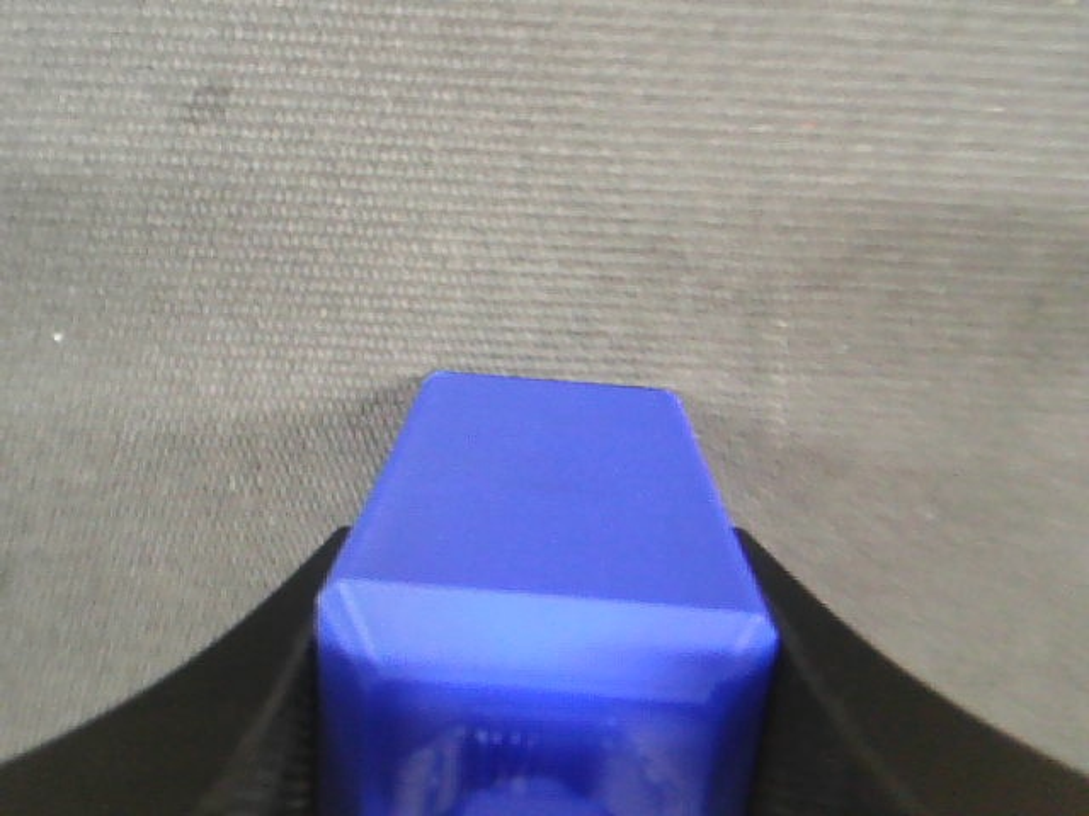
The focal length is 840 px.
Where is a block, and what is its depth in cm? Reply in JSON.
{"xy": [547, 633], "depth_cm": 8.2}
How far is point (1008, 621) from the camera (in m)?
0.17
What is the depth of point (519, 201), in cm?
15.3
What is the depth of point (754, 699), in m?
0.09
